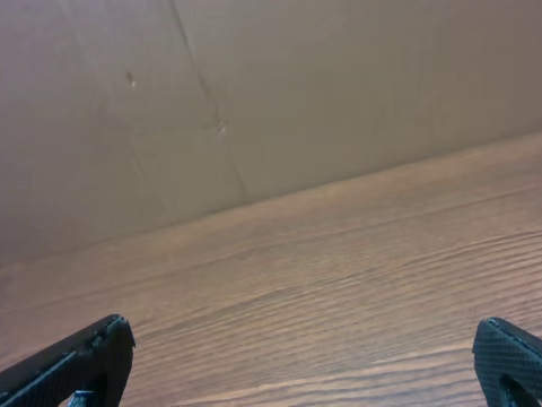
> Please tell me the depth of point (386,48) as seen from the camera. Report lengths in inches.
21.3 inches.
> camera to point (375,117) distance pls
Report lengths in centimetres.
58.9 centimetres.
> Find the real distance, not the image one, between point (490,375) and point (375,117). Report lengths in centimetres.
55.1 centimetres.
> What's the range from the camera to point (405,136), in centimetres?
60.1 centimetres.
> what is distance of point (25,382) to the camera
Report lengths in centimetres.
6.5 centimetres.
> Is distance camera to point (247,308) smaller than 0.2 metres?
No.
